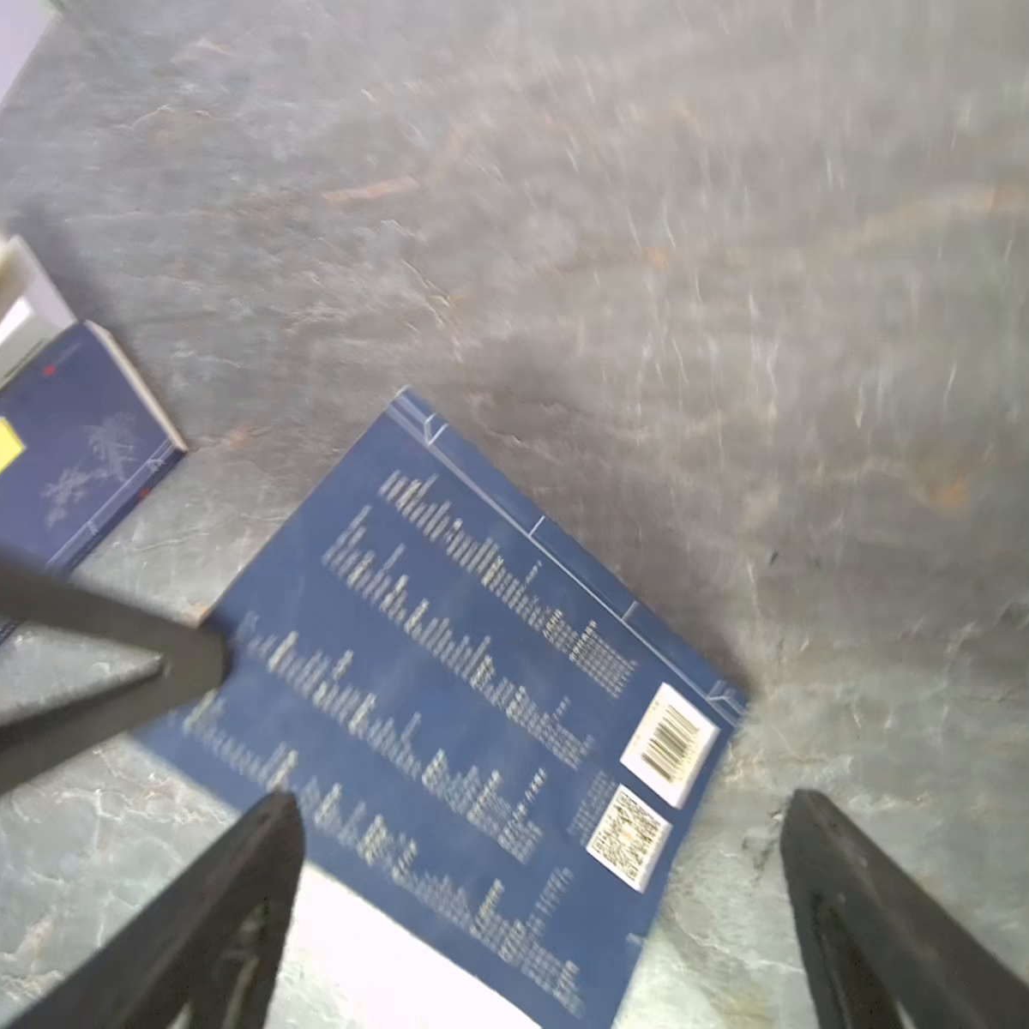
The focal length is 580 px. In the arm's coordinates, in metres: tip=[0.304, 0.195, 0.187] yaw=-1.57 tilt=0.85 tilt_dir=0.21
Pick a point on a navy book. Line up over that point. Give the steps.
Navy book: pixel (489, 723)
Spot straight below the gripper: (616, 769)
Offset right in the picture ≈ -0.040 m
Offset up in the picture ≈ 0.015 m
Picture right, in the arm's axes = (cos(yaw), sin(yaw)) = (cos(-1.57), sin(-1.57)) = (0.001, -1.000)
Picture up, in the arm's axes = (-sin(yaw), cos(yaw)) = (1.000, 0.001)
Move = offset right × picture right + offset up × picture up = -0.040 × (0.001, -1.000) + 0.015 × (1.000, 0.001) = (0.015, 0.040) m
Goal = tip + move = (0.304, 0.195) + (0.015, 0.040) = (0.319, 0.235) m
Length of the move = √(0.015² + 0.040²) = 0.043 m
Already lined up (within 0.02 m)? 0.043 ≥ 0.02, so no
